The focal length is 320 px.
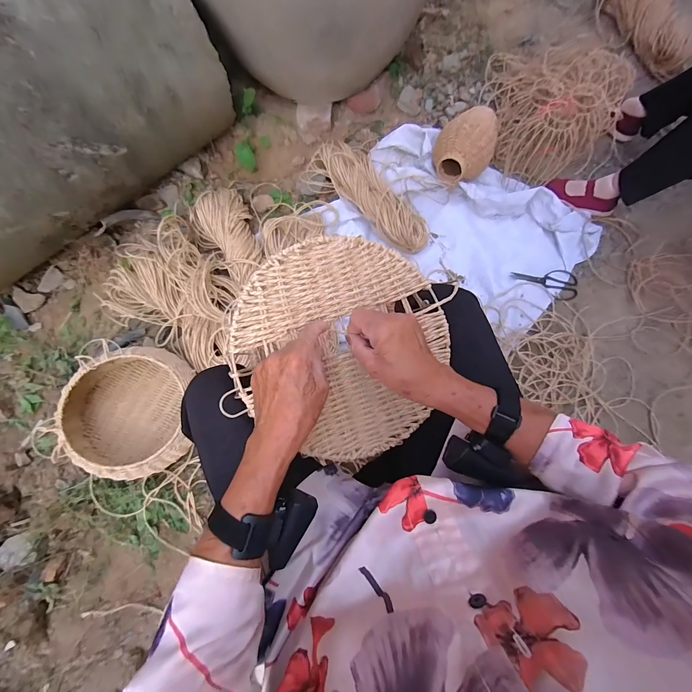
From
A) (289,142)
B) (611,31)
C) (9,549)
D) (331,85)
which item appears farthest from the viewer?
(611,31)

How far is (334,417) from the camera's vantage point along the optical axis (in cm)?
40.9

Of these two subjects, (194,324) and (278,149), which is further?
(278,149)

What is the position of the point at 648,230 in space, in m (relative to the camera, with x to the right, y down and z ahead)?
(1.073, -0.410, 1.137)

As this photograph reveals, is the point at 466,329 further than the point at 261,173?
No

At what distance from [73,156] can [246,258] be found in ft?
1.449

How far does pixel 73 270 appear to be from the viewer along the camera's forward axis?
3.318ft

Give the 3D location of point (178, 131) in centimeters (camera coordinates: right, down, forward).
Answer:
(-47.5, -60.8, 90.8)

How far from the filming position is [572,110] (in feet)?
3.053

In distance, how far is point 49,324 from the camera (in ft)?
3.153

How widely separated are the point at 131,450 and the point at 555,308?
1.266 meters

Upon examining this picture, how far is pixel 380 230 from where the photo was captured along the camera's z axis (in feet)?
3.286

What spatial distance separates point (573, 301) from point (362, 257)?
2.908 feet

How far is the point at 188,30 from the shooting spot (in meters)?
0.773

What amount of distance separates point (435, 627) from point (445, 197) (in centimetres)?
116.6

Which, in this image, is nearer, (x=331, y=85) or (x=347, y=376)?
(x=347, y=376)

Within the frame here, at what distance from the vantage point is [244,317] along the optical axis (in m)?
0.390

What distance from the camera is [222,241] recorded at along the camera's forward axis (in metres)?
0.940

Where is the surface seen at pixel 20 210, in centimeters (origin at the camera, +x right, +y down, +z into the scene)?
(-76.6, -31.9, 75.6)

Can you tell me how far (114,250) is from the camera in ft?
3.293

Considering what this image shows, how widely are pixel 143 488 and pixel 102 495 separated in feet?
0.315

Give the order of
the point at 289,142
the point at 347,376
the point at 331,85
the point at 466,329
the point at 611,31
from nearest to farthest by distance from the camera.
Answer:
1. the point at 347,376
2. the point at 466,329
3. the point at 331,85
4. the point at 289,142
5. the point at 611,31

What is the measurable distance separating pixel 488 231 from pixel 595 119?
42.5 cm
